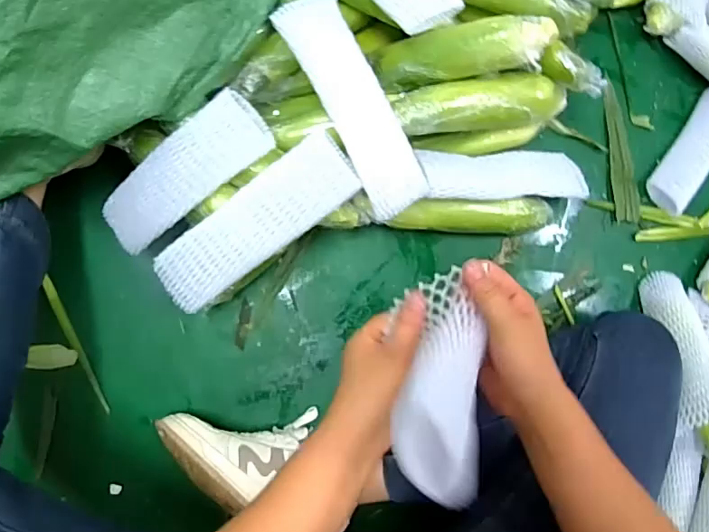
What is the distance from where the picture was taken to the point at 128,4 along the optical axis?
427 mm

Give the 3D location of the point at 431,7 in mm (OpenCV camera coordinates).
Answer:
(78, -239, 474)

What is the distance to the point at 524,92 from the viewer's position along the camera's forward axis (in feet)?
1.87

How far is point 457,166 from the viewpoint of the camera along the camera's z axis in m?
0.58

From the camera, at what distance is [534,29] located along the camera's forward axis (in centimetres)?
49.5

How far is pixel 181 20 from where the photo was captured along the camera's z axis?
1.557 feet

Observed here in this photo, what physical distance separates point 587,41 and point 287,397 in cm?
63.3

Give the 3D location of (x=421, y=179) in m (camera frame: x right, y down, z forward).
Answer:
(0.068, -0.086, 0.545)

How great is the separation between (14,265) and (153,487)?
0.33 metres

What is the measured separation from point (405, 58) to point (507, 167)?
170 mm

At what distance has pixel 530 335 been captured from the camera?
414 mm

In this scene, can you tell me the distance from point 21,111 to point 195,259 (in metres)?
0.22

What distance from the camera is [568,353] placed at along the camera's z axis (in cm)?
54.1

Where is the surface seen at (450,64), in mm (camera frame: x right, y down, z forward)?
(101, -203, 530)

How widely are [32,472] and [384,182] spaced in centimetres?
58.3

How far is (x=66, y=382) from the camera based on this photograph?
2.048 feet

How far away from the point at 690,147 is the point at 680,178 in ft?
0.17

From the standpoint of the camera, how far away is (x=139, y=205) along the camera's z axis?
53.8 cm
